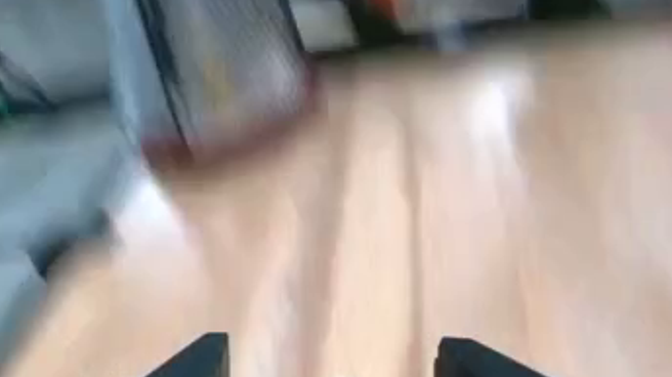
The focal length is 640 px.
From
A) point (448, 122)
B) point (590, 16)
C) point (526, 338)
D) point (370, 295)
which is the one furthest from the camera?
point (590, 16)

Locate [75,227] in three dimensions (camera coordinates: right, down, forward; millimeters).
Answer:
(-204, 30, 472)

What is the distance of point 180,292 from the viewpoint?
372 mm

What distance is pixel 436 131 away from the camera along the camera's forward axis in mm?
486

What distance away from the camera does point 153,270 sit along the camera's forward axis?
40.0cm

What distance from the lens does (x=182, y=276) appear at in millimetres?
387

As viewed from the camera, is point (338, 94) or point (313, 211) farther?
point (338, 94)

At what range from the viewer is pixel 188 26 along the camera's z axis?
459 millimetres

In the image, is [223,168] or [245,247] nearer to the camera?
[245,247]

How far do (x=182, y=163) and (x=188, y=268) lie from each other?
4.65 inches

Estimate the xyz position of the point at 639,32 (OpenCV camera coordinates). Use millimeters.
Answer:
(249, -127, 562)

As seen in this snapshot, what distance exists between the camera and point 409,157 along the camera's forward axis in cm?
45.9

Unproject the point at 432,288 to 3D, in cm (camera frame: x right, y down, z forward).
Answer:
(5.0, 5.2, 33.2)

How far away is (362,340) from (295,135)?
0.257 metres

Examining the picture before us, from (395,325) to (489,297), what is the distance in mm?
48

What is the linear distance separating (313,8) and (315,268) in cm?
30.1

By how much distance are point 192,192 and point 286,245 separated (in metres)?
0.126

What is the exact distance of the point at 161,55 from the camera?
17.92 inches

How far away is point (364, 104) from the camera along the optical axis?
557mm

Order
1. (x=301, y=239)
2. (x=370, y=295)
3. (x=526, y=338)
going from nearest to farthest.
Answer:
(x=526, y=338) → (x=370, y=295) → (x=301, y=239)

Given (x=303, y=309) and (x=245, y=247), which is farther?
(x=245, y=247)

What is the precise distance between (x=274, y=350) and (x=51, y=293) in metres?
0.182

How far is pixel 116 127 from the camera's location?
642 millimetres
